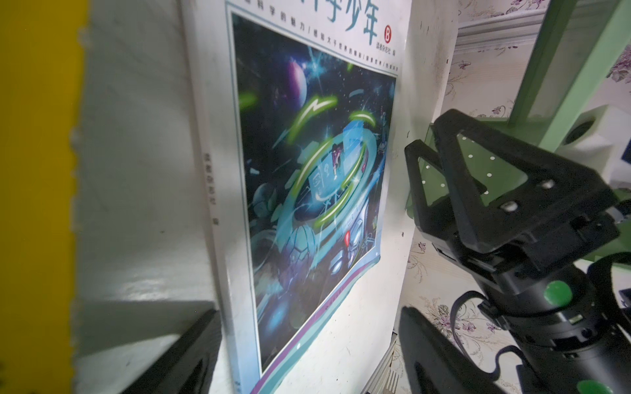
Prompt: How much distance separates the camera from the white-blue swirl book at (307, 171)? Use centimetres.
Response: Somewhere near 12.4cm.

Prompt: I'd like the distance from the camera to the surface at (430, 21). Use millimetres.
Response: 300mm, roughly.

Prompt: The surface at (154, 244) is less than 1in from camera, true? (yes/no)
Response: no

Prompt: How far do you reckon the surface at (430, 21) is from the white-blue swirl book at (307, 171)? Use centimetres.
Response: 31.8cm or so.

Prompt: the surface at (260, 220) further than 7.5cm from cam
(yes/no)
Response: yes

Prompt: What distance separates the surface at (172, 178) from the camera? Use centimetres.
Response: Roughly 7.1cm from the viewpoint.

